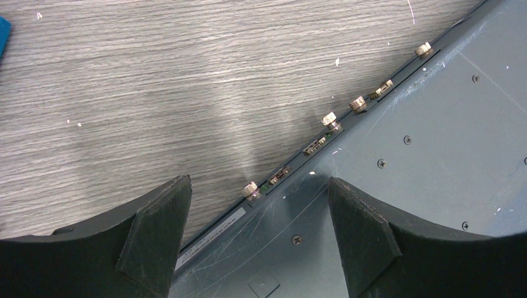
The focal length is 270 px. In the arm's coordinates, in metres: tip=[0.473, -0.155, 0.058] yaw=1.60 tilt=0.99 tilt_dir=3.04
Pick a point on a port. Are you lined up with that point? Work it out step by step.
Port: pixel (282, 172)
Spot straight below the gripper: (253, 182)
Offset right in the picture ≈ 0.018 m
Offset up in the picture ≈ 0.006 m
Picture right, in the arm's axes = (cos(yaw), sin(yaw)) = (cos(1.60), sin(1.60)) = (-0.029, 1.000)
Picture up, in the arm's axes = (-sin(yaw), cos(yaw)) = (-1.000, -0.029)
Move = offset right * picture right + offset up * picture up = 0.018 * (-0.029, 1.000) + 0.006 * (-1.000, -0.029) = (-0.007, 0.018) m
Goal = tip + move = (0.473, -0.155) + (-0.007, 0.018) = (0.466, -0.137) m
Distance to move = sqrt((-0.007)^2 + 0.018^2) = 0.019 m
Lined up (within 0.02 m)? 0.019 < 0.02, so yes
